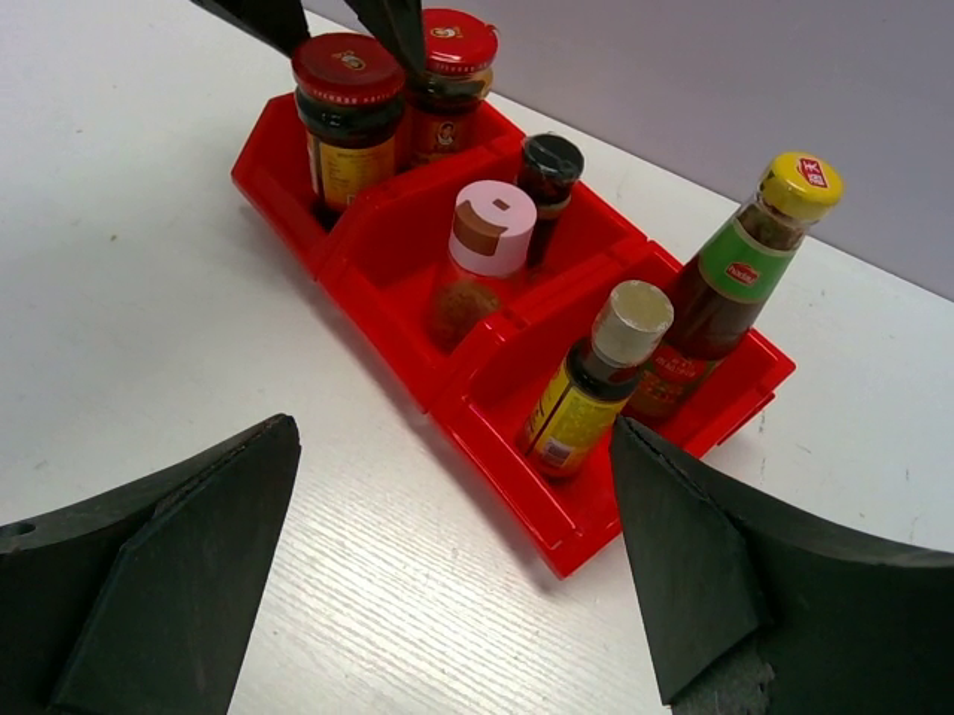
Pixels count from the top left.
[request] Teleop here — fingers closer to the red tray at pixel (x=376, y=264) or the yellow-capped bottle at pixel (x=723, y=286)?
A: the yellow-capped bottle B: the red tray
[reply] A
